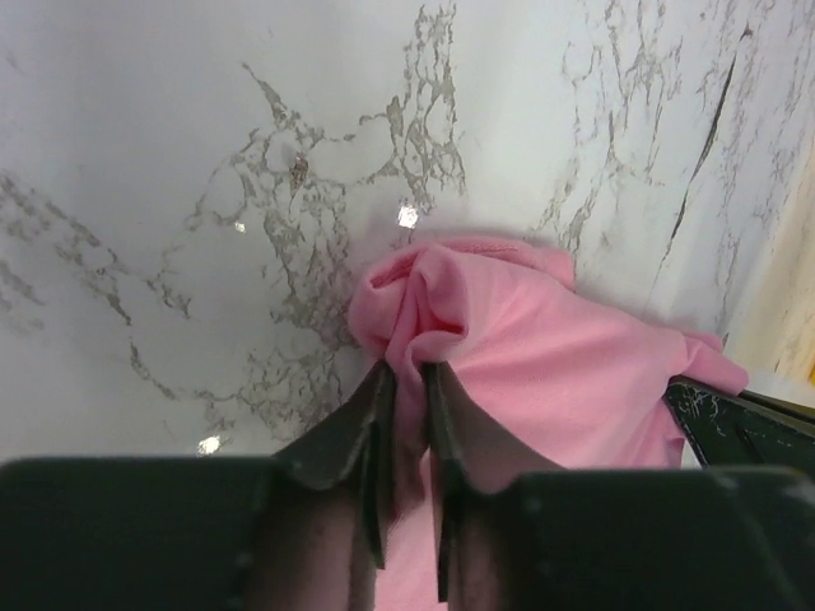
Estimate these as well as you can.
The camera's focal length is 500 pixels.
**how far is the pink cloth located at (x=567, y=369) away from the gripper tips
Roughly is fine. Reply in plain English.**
The pink cloth is 3 inches away.

